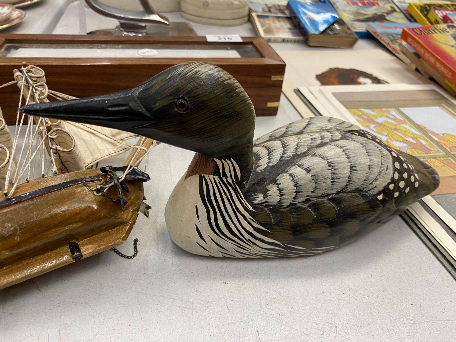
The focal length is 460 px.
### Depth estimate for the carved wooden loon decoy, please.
Its depth is about 36.2 cm.

